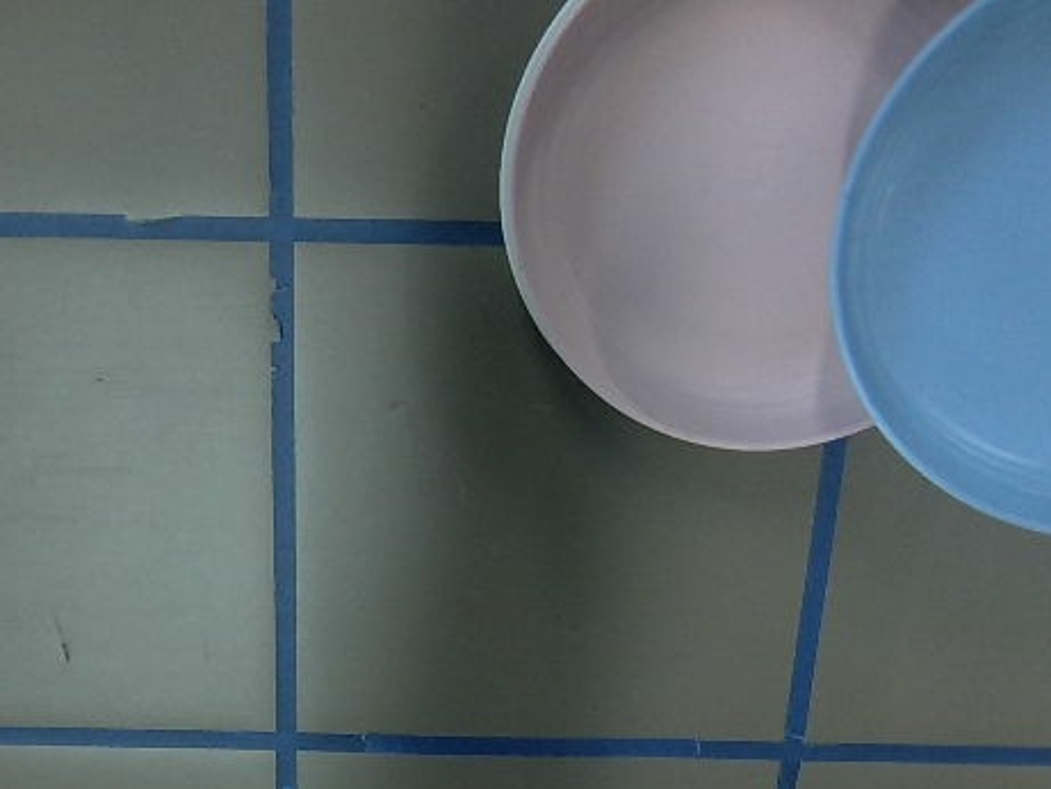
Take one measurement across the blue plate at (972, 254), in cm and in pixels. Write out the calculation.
True span ≈ 17.1 cm
Edges: (973, 7), (973, 502)
Span in pixels = 502 - 7 = 495 px
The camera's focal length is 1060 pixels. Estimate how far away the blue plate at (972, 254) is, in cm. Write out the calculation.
Distance from the camera = focal length · true span / span in pixels = 1060 · 17.1 / 495 = 36.6 cm
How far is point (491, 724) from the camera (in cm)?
50.3
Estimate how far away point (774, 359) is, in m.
0.441
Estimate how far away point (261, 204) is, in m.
0.432
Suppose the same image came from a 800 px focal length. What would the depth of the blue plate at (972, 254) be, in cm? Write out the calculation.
Distance from the camera = focal length · true span / span in pixels = 800 · 17.1 / 495 = 27.6 cm
